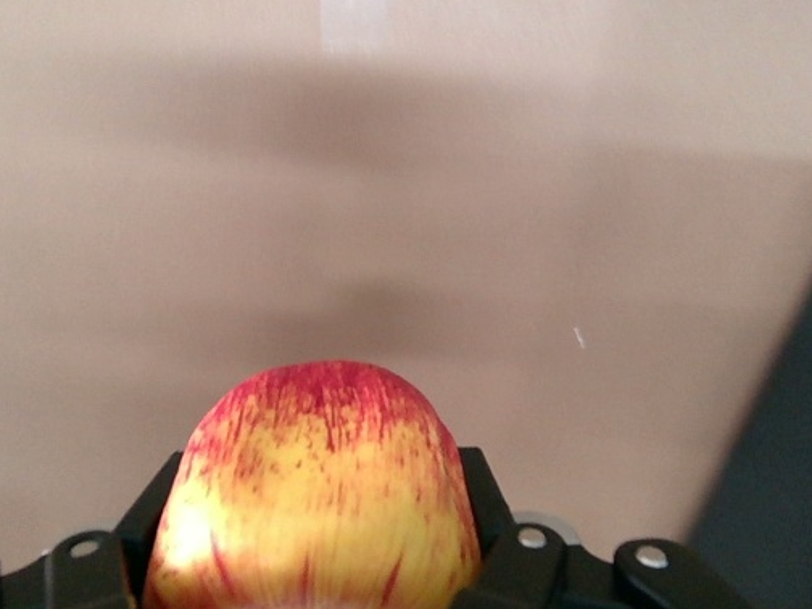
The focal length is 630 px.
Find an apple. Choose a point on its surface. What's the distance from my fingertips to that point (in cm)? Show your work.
Where the fingertips would meet: pixel (328, 476), depth ~ 16.4 cm
Apple: pixel (318, 503), depth ~ 10.4 cm
Ahead = object depth - fingertip depth = 10.4 - 16.4 = -6.0 cm
Right of the fingertips ~ 0.2 cm
Down from the fingertips ~ -1.8 cm
Straight-line distance = sqrt(ahead**2 + right**2 + down**2) = sqrt((-6.0)**2 + 0.2**2 + (-1.8)**2) = 6.3 cm
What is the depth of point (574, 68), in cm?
22.6
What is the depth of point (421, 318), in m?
0.260
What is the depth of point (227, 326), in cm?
26.1
